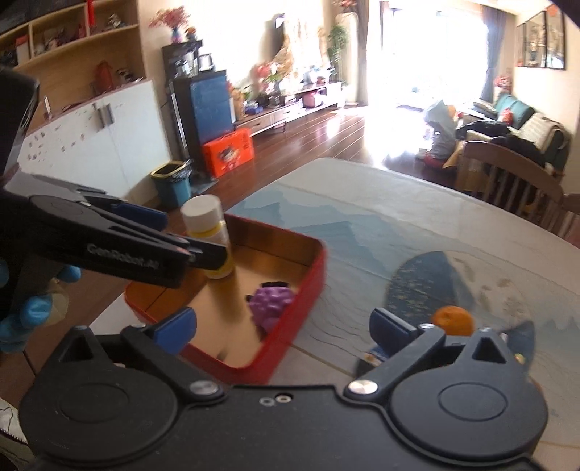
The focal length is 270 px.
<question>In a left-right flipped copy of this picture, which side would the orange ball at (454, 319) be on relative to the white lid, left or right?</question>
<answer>left</answer>
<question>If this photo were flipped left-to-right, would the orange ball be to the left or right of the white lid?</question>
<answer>left</answer>
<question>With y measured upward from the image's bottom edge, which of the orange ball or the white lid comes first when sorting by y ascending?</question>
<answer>the orange ball</answer>
